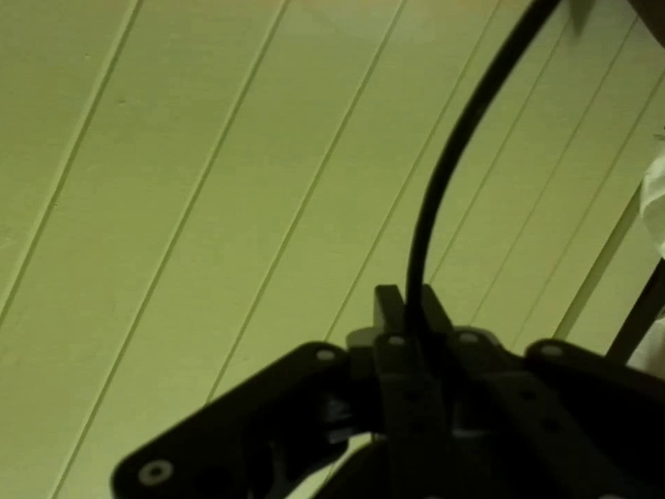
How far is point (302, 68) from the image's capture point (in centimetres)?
37.3

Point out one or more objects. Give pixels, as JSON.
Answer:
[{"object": "cable", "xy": [440, 181]}]

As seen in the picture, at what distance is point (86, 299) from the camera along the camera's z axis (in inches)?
13.74

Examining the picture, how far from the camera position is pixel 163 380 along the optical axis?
395mm

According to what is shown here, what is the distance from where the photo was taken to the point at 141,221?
35.1 centimetres

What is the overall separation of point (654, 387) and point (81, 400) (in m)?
0.372

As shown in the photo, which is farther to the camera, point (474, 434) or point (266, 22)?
point (266, 22)

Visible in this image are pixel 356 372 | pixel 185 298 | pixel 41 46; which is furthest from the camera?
pixel 185 298

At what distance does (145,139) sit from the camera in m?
0.337

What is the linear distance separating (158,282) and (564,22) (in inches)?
16.79

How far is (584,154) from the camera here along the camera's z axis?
1.790ft

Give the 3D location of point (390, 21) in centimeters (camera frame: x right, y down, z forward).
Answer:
(4.4, -17.6, 39.5)

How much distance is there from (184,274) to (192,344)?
0.059m

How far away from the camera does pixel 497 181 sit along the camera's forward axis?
499 mm

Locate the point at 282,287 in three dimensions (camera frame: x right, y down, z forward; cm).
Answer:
(-4.2, 3.2, 42.2)

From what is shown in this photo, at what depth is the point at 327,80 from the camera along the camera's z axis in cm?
38.6

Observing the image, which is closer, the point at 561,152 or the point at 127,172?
the point at 127,172

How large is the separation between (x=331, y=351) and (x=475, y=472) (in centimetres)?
4.6
